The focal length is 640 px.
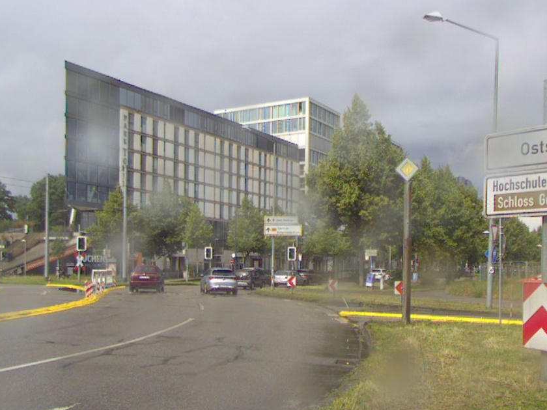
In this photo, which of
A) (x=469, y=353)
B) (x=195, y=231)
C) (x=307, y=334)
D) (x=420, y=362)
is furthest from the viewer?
(x=195, y=231)

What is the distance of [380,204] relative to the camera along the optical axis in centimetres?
4839

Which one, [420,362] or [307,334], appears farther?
[307,334]

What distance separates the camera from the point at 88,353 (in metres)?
26.9

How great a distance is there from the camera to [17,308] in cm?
1540

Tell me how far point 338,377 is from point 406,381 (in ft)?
3.87

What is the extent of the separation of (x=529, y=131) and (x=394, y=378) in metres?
3.17

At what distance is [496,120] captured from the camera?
8098 millimetres

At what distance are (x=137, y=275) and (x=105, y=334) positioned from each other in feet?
17.3

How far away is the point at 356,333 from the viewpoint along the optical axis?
13415mm

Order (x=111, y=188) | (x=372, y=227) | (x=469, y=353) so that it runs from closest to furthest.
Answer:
1. (x=469, y=353)
2. (x=372, y=227)
3. (x=111, y=188)

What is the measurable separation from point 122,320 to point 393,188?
28.7m

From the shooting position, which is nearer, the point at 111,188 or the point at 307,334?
the point at 307,334

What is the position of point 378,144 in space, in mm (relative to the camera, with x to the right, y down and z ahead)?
(7979, -4348, 50152)

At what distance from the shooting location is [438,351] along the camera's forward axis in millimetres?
9329

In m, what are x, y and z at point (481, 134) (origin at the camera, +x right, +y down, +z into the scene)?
(2.56, -0.82, 8.19)

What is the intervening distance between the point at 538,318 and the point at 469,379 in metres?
1.12

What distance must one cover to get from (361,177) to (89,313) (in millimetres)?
27305

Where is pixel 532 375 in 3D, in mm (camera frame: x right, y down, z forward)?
(3044, 1940, 7565)

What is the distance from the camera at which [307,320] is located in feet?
105

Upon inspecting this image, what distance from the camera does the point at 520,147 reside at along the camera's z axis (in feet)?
25.5

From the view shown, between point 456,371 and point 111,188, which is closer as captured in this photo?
point 456,371

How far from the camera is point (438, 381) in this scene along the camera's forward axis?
7.13 meters
